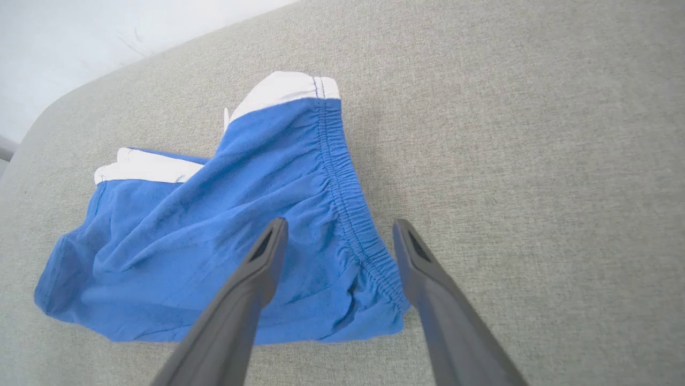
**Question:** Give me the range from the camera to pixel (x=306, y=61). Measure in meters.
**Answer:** Approx. 0.263 meters

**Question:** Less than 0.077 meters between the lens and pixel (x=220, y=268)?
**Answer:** No

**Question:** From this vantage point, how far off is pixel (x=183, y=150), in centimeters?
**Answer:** Approx. 25.7 centimeters

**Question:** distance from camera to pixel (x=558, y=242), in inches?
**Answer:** Approx. 5.6 inches

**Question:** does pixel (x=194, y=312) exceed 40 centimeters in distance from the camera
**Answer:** No

